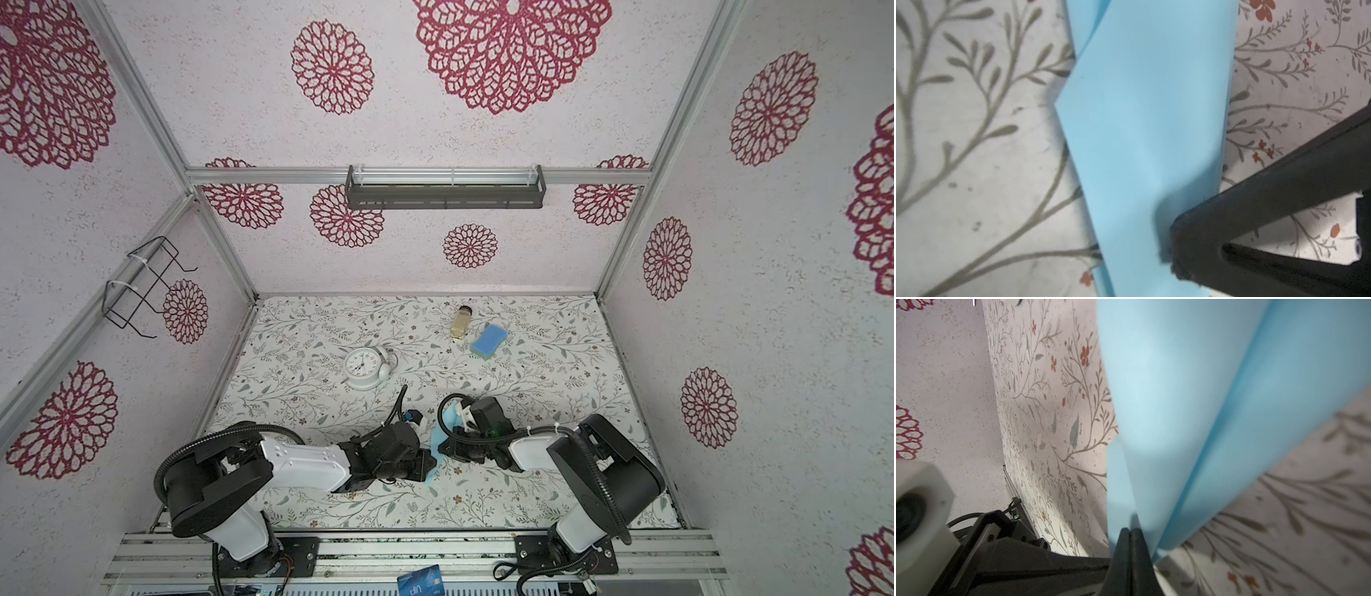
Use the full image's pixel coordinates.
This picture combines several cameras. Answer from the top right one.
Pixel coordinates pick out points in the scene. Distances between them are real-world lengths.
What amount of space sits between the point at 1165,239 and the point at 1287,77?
0.290 feet

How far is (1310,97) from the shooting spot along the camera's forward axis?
0.139 m

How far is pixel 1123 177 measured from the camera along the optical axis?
0.308 ft

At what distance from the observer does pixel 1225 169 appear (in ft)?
0.368

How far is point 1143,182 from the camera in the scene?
95mm

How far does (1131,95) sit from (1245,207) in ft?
0.149

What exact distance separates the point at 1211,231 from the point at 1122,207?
26mm

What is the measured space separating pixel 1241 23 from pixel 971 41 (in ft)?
0.303

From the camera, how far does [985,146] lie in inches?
3.27

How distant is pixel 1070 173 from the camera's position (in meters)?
0.090

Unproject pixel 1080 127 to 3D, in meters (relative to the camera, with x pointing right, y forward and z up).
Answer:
(-0.014, 0.092, 0.005)

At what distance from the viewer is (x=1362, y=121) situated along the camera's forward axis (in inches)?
3.12

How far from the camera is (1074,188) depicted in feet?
0.294

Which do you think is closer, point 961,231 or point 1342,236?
point 961,231

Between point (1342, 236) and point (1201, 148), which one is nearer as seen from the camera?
point (1201, 148)

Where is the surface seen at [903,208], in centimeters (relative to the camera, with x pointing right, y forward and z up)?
(-4.8, 7.5, -1.3)

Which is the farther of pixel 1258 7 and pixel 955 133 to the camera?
pixel 1258 7

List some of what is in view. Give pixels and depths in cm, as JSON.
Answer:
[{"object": "paper", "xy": [1149, 109], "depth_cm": 9.8}]
